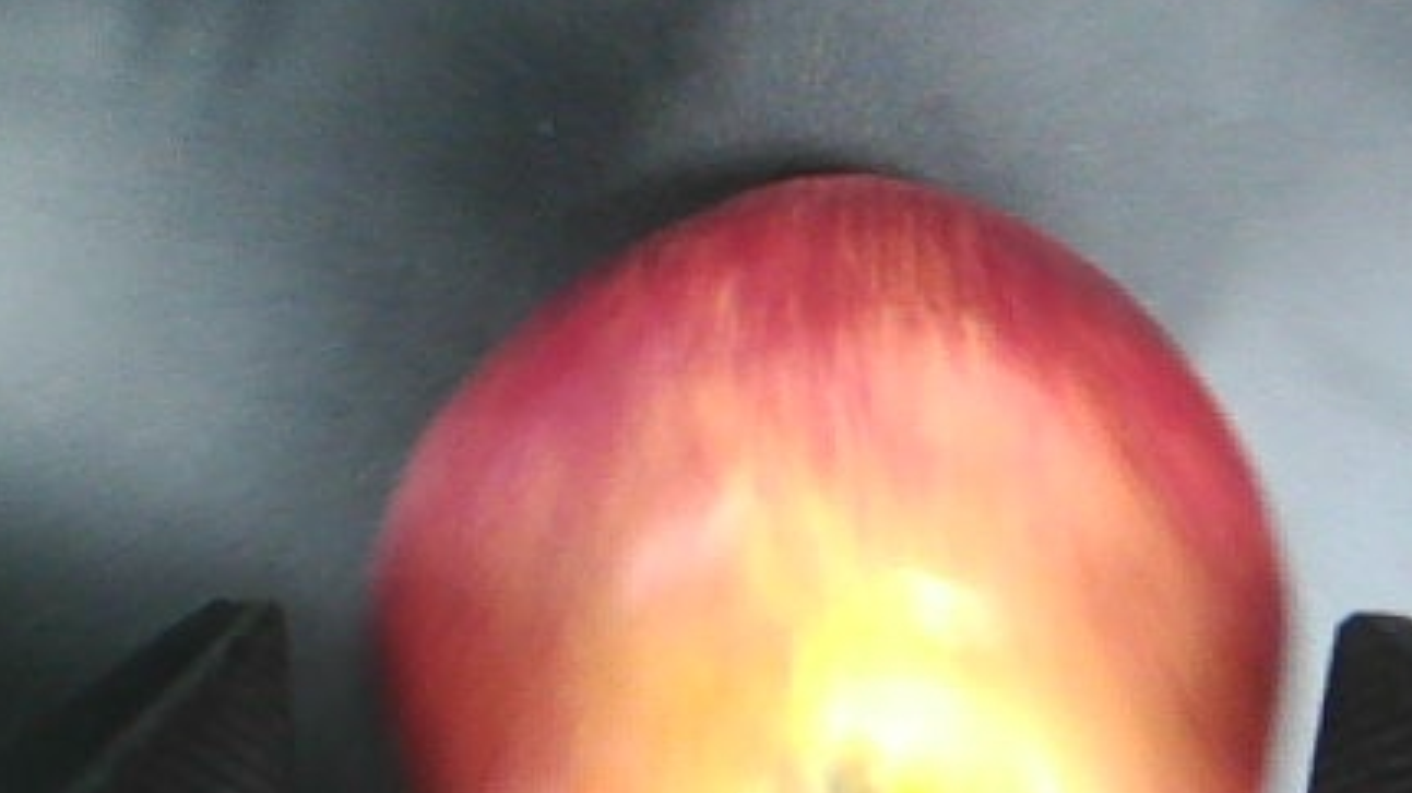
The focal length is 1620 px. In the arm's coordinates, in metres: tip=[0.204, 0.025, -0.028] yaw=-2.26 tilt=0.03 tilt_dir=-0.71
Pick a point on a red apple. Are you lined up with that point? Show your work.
Red apple: at (830, 601)
Going straight down, the gripper lands at: (820, 718)
Error right in the image: about 0.001 m
Error up in the image: about 0.010 m
Image right, in the arm's axes = (cos(yaw), sin(yaw)) = (cos(-2.26), sin(-2.26)) = (-0.636, -0.772)
Image up, in the arm's axes = (-sin(yaw), cos(yaw)) = (0.772, -0.636)
Move = error right * image right + error up * image up = 0.001 * (-0.636, -0.772) + 0.010 * (0.772, -0.636) = (0.007, -0.007) m
New position = tip + move = (0.204, 0.025) + (0.007, -0.007) = (0.211, 0.018) m
Distance to move = sqrt(0.007^2 + (-0.007)^2) = 0.010 m
Lined up (within 0.02 m)? 0.010 < 0.02, so yes
